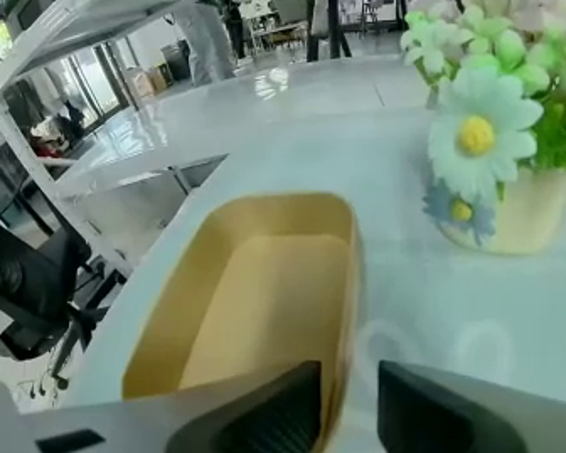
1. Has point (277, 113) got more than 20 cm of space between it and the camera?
Yes
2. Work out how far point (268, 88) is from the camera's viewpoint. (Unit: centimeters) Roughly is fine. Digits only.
69
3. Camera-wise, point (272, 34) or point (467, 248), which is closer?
point (467, 248)
